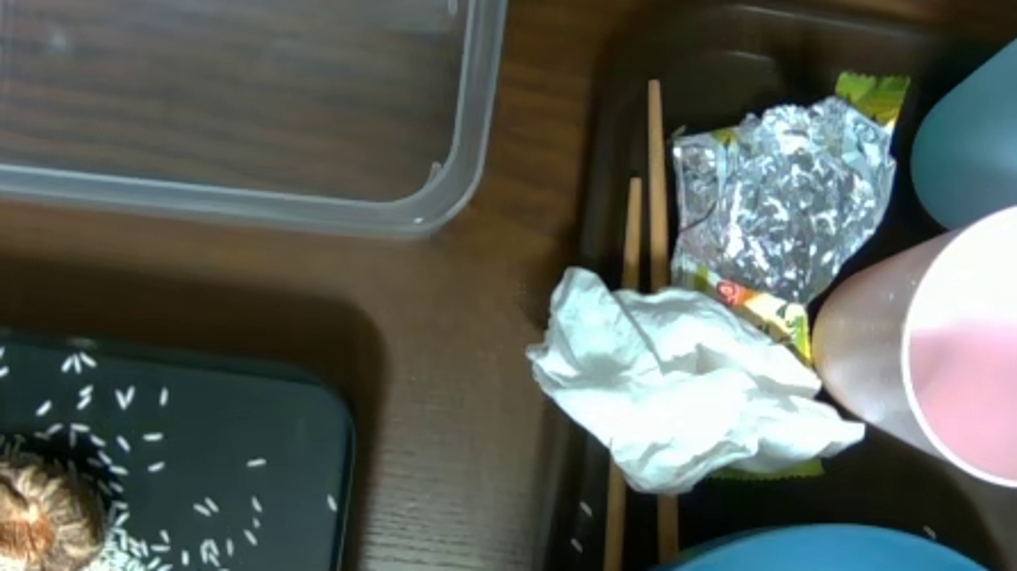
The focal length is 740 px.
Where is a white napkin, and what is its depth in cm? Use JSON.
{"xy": [681, 387], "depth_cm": 24.5}
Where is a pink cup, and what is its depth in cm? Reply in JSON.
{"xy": [995, 344], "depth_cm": 24.3}
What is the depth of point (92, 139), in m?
0.268
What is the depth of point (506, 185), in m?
0.274
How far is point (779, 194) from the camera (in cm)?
25.4
